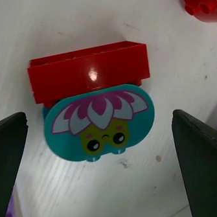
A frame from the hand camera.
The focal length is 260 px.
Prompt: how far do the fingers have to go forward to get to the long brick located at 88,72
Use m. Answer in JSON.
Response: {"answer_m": 0.010}

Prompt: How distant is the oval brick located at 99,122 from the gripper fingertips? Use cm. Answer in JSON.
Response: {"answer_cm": 0.9}

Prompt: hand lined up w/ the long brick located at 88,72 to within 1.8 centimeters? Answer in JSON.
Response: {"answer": false}

